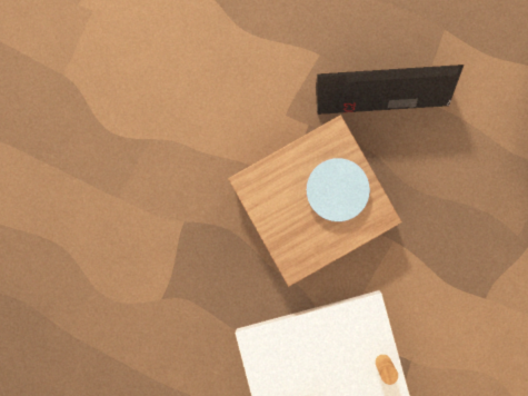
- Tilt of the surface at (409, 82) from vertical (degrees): 19
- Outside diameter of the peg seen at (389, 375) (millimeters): 11
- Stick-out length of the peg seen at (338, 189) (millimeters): 8
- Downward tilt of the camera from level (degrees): 87
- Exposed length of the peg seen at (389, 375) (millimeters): 37
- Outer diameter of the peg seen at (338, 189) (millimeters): 39
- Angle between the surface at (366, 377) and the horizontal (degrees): 0
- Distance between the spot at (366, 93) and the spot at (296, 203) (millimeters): 84
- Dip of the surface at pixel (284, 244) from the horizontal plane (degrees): 0
